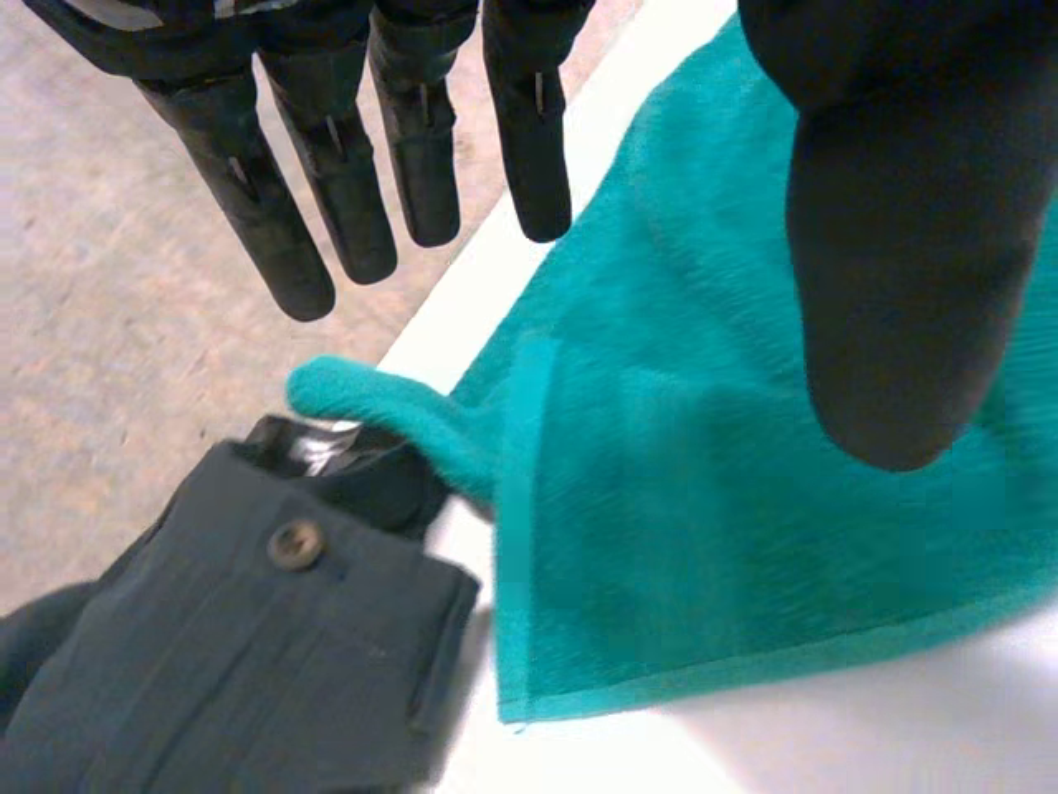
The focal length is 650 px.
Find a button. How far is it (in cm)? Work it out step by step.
Pixel: (295, 546)
Edges: (268, 545), (323, 545)
Span in pixels = 323 - 268 = 55 px
Real span ≈ 2.0 cm
Depth = focal length × real span / span in pixels = 650 × 2.0 / 55 = 23.6 cm
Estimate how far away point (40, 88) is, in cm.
55.6
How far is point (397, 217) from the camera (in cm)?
71.5
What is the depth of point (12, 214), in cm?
55.1
